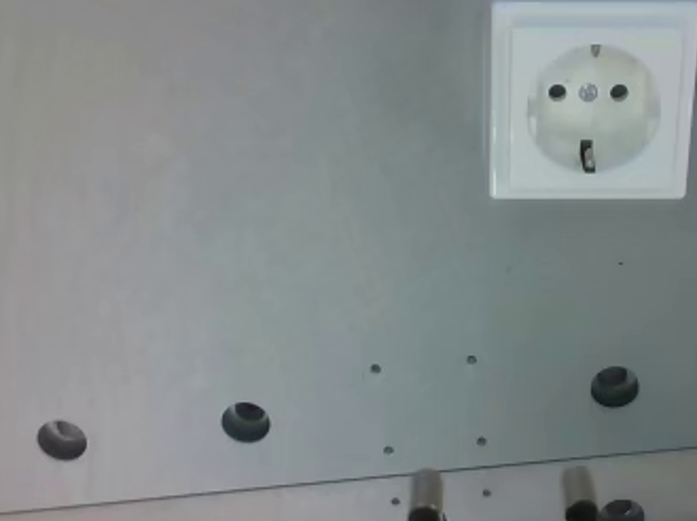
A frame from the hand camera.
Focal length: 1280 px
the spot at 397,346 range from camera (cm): 47.3
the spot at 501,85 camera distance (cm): 37.9
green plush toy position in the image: not in frame
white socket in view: yes
